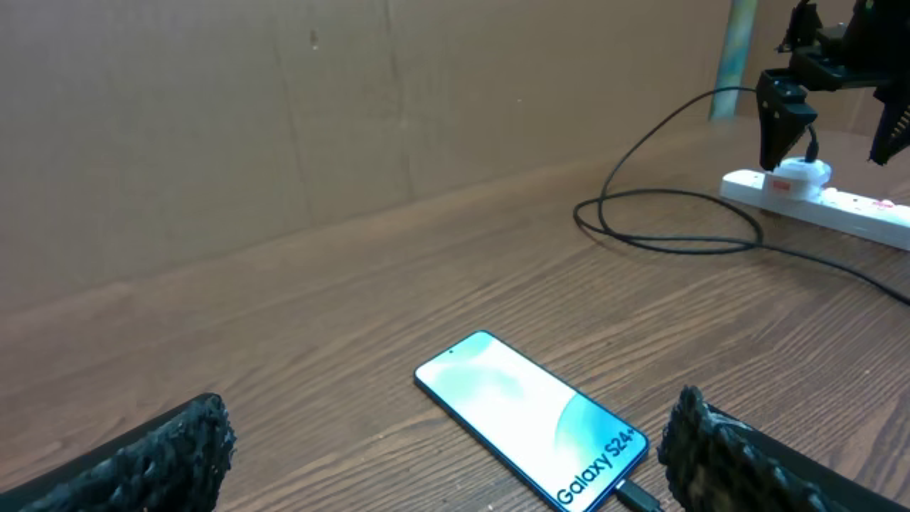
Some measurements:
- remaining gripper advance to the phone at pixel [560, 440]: 0.136 meters
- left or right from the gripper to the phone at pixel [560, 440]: Right
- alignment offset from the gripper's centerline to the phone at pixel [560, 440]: 0.065 meters right, then 0.154 meters down
